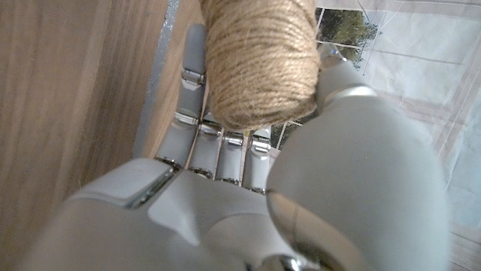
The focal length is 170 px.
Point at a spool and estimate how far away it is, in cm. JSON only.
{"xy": [261, 52], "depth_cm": 7.7}
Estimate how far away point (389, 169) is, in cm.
4.4
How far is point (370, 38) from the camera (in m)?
0.37
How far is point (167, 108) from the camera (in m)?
0.29
